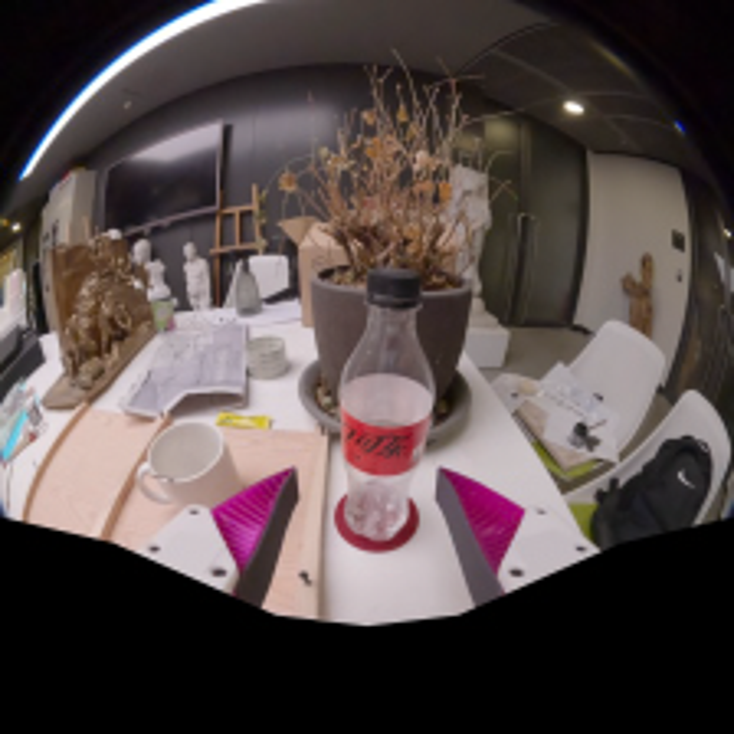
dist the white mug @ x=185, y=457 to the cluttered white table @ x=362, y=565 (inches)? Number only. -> 8.8
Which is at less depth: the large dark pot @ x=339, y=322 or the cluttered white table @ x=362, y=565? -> cluttered white table
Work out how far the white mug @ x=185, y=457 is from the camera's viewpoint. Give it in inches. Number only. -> 10.4
